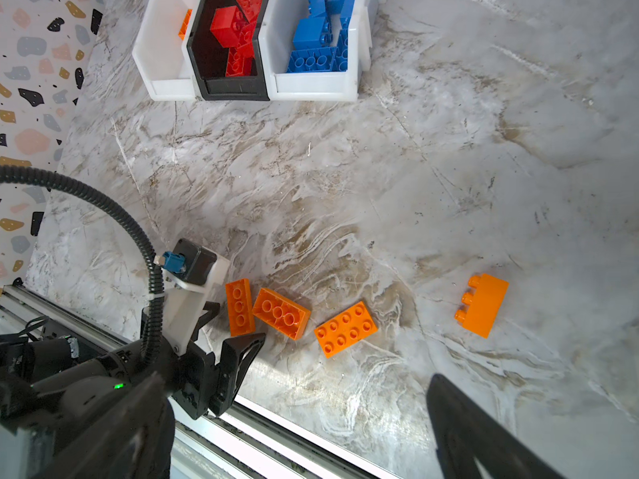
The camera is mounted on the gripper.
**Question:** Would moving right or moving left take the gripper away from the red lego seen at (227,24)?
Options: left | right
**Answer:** right

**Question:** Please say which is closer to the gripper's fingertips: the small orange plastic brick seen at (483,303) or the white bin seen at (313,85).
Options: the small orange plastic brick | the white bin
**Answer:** the small orange plastic brick

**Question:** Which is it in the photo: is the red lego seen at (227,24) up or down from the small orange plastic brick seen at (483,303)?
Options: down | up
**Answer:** up

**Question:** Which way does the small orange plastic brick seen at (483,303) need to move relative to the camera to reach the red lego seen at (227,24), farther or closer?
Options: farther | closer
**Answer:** farther

